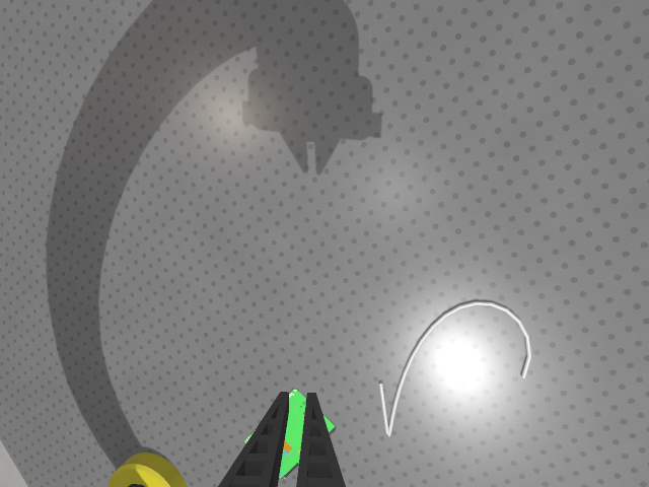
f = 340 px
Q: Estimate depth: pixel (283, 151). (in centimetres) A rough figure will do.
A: Around 30 cm.
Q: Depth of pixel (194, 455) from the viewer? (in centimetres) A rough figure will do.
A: 37 cm from the camera.
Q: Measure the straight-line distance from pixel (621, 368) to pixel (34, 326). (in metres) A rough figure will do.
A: approx 0.58 m
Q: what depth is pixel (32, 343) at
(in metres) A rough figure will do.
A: It's about 0.40 m away.
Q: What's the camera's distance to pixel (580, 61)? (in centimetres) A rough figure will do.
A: 25 cm from the camera.
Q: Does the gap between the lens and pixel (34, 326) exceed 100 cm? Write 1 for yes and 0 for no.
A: 0
